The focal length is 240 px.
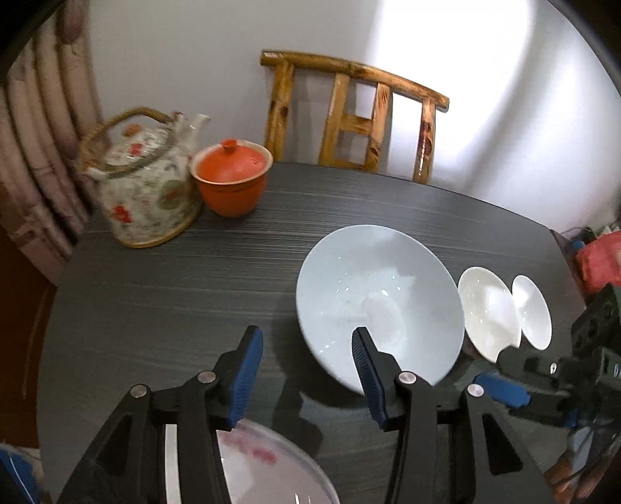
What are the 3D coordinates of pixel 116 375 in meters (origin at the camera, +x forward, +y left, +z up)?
(0.153, 0.178, -0.102)

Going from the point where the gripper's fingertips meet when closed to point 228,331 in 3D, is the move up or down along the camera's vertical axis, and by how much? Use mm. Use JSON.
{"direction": "down", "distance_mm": 23}

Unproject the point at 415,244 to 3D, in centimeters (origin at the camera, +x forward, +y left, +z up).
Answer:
(21.4, -10.6, 2.2)

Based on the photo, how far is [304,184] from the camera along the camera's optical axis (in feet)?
1.07

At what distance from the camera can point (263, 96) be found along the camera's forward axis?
16.04 inches

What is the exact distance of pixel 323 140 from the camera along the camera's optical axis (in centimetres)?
43.4

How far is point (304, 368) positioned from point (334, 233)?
0.392 feet

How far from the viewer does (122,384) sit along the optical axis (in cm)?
15.1

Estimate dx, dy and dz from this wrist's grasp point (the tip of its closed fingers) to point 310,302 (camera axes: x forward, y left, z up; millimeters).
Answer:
(43, -4, 9)

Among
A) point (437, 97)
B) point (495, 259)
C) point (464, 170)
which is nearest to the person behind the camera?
point (495, 259)

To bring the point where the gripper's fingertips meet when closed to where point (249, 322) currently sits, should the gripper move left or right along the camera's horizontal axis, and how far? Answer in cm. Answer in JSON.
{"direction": "left", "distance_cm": 5.1}

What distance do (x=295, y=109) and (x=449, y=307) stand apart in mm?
498

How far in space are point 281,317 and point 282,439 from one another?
0.365 feet

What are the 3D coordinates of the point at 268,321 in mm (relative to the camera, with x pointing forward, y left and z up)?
(212, 34, -50)

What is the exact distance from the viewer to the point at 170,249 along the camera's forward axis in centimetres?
23.7

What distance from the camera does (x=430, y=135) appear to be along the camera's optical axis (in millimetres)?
395

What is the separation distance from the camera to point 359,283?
0.23 m

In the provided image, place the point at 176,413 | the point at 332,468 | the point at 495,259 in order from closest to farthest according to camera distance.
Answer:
the point at 176,413, the point at 332,468, the point at 495,259

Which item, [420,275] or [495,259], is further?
[495,259]

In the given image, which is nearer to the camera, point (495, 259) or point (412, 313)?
point (412, 313)

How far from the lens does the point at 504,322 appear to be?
0.666ft

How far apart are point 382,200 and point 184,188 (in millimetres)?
270

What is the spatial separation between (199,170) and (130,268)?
134mm

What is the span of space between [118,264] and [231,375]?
23.9cm

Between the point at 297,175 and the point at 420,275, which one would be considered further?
the point at 297,175

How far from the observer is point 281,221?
282 millimetres

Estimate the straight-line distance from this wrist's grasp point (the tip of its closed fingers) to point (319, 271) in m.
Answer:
0.07
